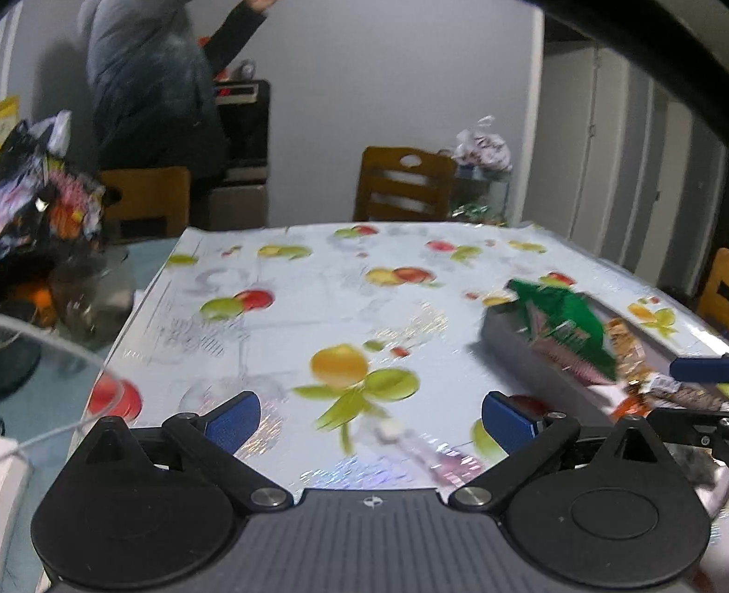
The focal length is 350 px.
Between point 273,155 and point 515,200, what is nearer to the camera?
point 273,155

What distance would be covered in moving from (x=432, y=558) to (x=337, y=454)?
0.640 ft

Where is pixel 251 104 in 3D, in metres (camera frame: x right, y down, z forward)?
(-0.443, -0.754, 1.162)

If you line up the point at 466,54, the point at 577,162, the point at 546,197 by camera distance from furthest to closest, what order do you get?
the point at 546,197 → the point at 577,162 → the point at 466,54

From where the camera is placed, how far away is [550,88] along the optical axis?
210.5cm

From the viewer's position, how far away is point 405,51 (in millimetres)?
1272

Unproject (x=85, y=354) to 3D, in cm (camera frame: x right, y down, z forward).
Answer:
(-29.7, 5.7, 27.6)

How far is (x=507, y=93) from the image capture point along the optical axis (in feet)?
4.790

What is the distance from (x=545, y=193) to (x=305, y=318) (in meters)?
2.671

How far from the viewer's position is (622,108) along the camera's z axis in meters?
1.626

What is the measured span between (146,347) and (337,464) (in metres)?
0.222

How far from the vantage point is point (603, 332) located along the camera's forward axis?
25.8 cm

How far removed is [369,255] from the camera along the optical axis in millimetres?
564

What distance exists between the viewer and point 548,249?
2.259 feet

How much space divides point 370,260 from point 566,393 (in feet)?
1.195

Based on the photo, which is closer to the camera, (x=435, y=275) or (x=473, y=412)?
(x=473, y=412)

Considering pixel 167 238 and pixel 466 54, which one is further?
pixel 466 54

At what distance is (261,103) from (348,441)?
4.435ft

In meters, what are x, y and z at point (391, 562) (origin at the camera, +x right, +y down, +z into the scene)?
(0.004, 0.038, 0.040)

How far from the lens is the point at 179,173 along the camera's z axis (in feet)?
1.936

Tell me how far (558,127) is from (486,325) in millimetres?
2657

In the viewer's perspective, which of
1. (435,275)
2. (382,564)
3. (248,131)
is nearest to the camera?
(382,564)

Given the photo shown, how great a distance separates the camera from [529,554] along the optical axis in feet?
0.120
